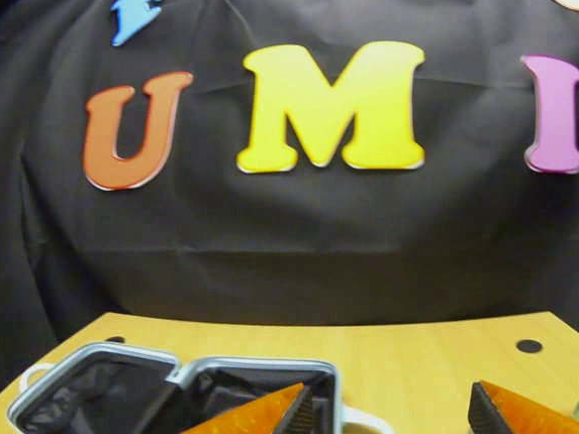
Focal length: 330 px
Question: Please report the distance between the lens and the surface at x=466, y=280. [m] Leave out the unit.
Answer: 0.539

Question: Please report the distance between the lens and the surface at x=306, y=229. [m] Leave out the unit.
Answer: 0.585

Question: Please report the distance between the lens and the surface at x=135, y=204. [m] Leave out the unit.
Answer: 0.665

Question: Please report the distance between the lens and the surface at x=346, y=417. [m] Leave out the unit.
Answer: 0.302

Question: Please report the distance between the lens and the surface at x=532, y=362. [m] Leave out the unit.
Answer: 0.352

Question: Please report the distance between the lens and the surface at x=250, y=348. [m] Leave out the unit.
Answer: 0.543

